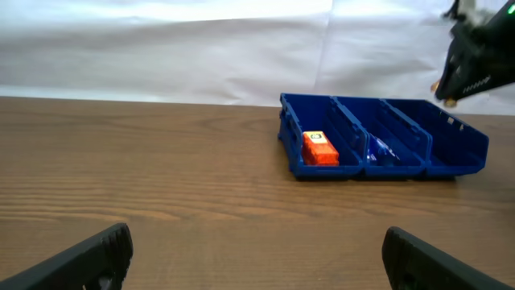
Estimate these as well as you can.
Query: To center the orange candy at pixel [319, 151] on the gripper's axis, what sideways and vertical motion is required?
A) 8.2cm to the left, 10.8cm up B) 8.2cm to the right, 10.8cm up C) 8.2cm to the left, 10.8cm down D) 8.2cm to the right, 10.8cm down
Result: D
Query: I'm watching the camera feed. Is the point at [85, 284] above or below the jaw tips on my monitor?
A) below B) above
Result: A
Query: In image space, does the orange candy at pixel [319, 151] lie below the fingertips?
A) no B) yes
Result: A
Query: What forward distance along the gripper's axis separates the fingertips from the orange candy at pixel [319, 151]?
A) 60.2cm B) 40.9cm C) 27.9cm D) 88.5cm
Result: C
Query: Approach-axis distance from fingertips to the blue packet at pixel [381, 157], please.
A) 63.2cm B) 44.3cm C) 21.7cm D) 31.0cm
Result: D
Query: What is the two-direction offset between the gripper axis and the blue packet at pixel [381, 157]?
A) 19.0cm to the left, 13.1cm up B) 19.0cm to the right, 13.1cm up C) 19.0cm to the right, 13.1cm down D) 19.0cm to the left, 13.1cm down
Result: C
